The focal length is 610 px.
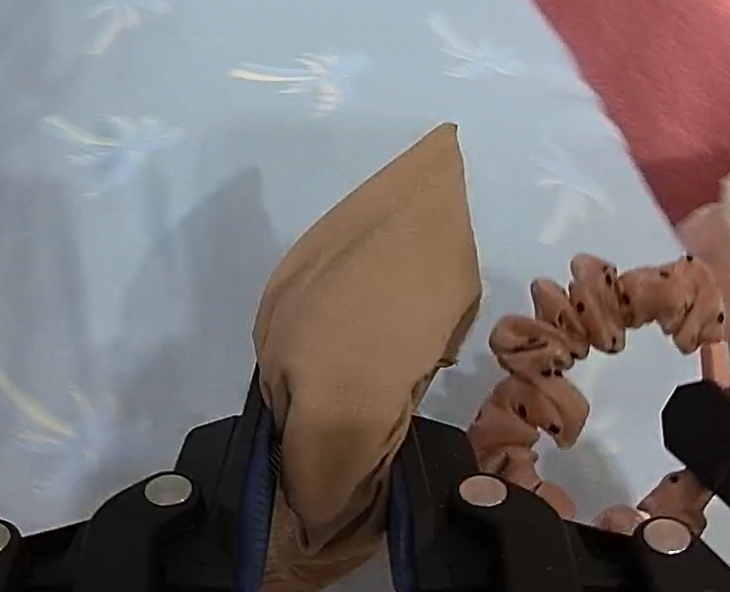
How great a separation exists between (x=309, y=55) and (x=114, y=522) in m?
0.22

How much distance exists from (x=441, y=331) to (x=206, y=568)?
57 mm

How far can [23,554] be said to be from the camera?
0.222 ft

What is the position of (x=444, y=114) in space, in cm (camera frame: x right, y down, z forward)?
(3.5, -7.7, 24.8)

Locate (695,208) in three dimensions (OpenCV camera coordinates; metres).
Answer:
(0.254, -0.060, 0.410)

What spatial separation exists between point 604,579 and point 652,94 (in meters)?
0.40

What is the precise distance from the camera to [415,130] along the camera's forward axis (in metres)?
0.24

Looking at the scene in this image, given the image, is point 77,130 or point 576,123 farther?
point 576,123

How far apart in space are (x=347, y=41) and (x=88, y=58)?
4.54 inches

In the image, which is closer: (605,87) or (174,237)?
(174,237)

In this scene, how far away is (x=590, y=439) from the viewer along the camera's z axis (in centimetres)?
19.9

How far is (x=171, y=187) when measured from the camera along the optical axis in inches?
8.05

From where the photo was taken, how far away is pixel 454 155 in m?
0.13

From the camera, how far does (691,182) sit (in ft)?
1.32

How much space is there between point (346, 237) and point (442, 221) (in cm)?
1.9

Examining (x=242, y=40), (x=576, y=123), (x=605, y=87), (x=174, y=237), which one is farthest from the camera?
(x=605, y=87)

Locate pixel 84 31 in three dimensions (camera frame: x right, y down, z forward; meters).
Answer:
(-0.123, -0.113, 0.225)

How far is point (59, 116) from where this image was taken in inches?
8.10

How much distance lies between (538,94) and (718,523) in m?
0.21

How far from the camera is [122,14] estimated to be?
0.23 metres

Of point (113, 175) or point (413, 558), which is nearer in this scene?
point (413, 558)

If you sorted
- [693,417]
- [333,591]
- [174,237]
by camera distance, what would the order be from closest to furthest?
1. [693,417]
2. [333,591]
3. [174,237]

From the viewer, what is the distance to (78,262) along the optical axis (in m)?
0.19
